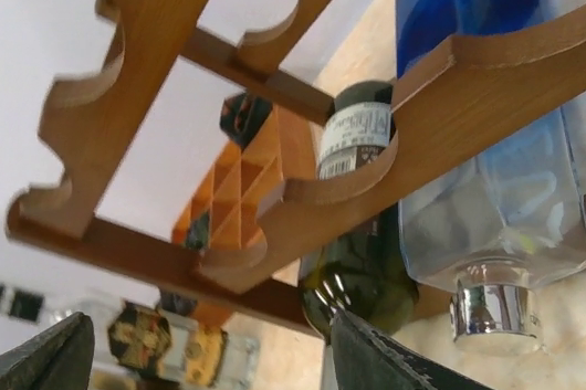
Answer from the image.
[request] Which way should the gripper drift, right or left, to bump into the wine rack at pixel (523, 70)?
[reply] Right.
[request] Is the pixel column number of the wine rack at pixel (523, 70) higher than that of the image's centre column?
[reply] Yes.
